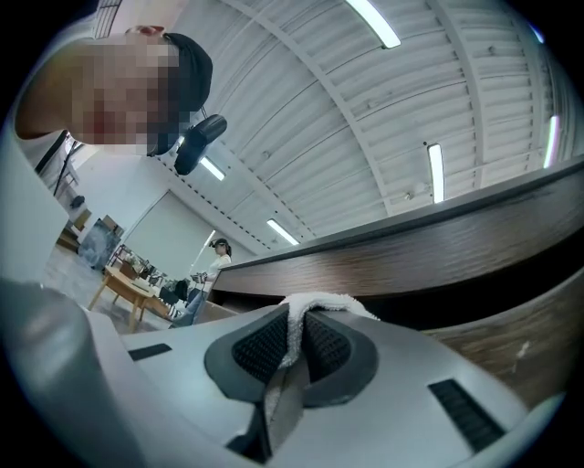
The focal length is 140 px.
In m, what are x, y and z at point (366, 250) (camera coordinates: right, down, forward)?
(0.068, 0.016, 0.123)

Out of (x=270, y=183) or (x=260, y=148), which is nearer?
(x=260, y=148)

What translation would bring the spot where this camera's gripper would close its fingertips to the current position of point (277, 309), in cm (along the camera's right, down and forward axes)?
(-0.7, 0.5, -0.7)

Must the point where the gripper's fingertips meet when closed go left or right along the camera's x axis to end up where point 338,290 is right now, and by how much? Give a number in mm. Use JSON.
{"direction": "right", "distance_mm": 46}

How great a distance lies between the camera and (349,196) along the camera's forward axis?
257.8cm

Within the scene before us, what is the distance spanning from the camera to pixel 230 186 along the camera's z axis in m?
3.056

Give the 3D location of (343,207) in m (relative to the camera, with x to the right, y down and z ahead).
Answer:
(1.020, -0.564, 2.816)

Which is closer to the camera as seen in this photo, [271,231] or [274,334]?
[274,334]

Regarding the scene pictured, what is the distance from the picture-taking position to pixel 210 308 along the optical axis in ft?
0.830

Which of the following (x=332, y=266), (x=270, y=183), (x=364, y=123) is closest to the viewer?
(x=332, y=266)

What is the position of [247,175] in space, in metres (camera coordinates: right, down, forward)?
(-0.959, -1.171, 2.554)

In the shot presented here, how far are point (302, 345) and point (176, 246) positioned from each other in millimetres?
4458

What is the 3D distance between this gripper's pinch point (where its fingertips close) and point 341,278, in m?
0.054

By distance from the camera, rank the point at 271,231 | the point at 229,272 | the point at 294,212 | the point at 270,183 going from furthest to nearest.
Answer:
the point at 271,231 → the point at 294,212 → the point at 270,183 → the point at 229,272

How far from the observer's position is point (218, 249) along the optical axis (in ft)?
6.249

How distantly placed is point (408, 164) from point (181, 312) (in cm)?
507.6

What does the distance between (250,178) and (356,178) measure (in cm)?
202.7

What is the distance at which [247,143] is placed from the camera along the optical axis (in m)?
2.116

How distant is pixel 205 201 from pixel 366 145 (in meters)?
4.249

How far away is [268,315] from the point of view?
0.313ft

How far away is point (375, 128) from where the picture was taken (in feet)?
4.986

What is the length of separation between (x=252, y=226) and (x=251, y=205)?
2.974 feet

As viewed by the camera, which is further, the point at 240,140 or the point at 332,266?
the point at 240,140

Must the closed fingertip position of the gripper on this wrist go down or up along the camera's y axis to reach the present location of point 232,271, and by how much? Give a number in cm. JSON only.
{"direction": "down", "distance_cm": 3.3}

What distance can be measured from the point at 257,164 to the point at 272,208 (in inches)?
46.57

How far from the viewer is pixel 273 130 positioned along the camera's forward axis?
187.5 centimetres

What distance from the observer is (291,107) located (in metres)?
1.556
